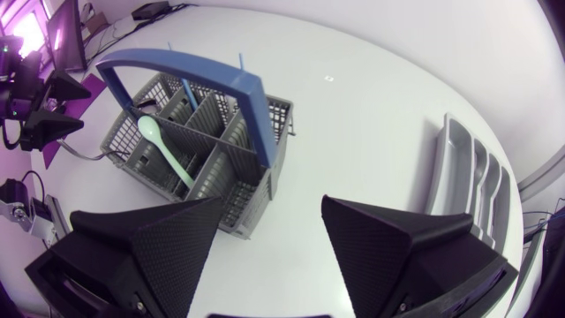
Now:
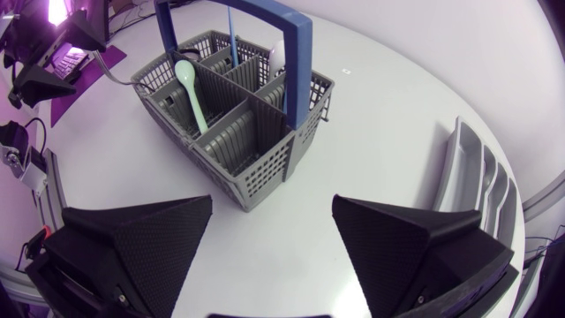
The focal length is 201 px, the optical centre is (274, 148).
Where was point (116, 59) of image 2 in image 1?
[98, 90]
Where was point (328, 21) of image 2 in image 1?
[306, 21]
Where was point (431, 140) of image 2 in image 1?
[420, 141]
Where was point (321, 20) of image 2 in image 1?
[299, 21]
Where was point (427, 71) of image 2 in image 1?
[412, 63]
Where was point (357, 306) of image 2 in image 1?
hidden
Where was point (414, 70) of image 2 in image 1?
[398, 64]
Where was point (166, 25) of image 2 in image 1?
moved
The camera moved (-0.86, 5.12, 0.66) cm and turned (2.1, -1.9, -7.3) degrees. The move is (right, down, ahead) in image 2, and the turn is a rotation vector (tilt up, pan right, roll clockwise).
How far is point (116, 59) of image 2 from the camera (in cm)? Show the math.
Match in image 1: (98, 90)
Lens distortion: too large to triangulate
Depth by eye ≈ 45.4 cm
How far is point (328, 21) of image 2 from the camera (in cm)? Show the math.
Match in image 1: (306, 21)
Lens distortion: too large to triangulate
Depth by eye ≈ 56.8 cm
